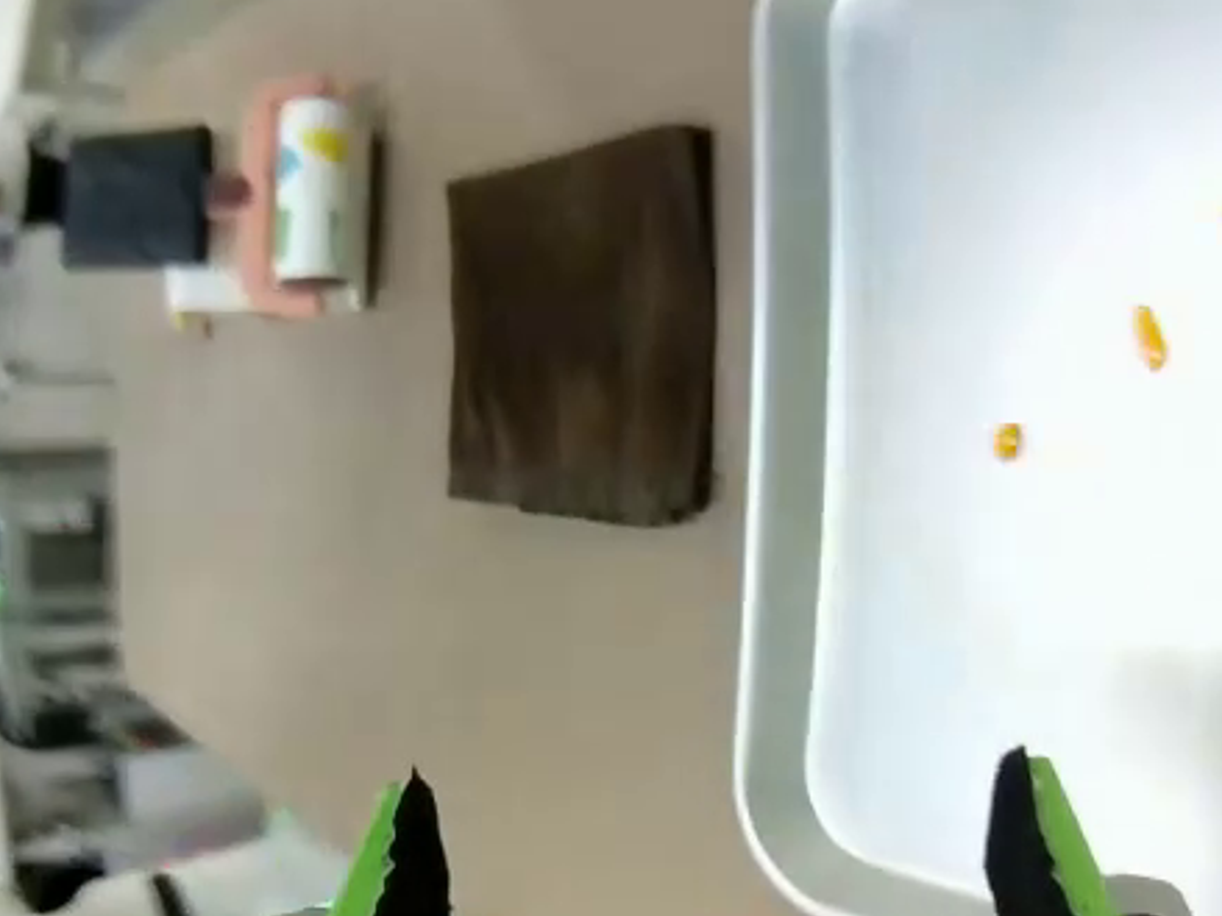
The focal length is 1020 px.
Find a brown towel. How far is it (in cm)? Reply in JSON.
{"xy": [585, 293], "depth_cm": 42.4}
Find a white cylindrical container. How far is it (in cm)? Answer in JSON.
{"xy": [324, 140], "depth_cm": 51.8}
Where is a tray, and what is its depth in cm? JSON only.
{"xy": [1067, 57], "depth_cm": 26.4}
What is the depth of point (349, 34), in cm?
57.6
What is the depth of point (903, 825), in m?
0.324
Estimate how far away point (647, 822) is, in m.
0.417
